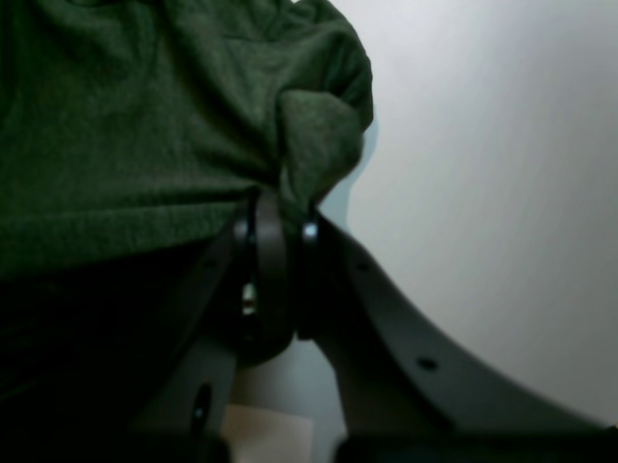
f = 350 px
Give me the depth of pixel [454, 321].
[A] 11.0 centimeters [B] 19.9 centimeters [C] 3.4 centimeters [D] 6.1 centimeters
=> B
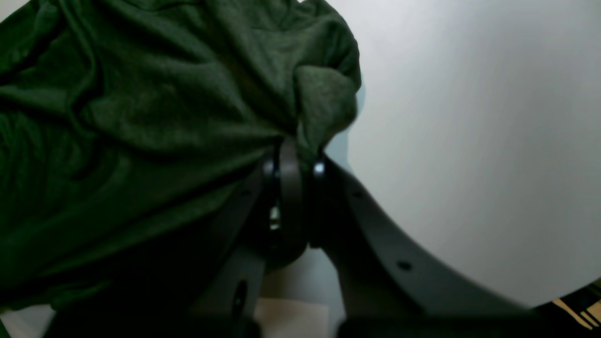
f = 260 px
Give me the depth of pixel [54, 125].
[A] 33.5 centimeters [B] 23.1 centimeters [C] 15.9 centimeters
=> C
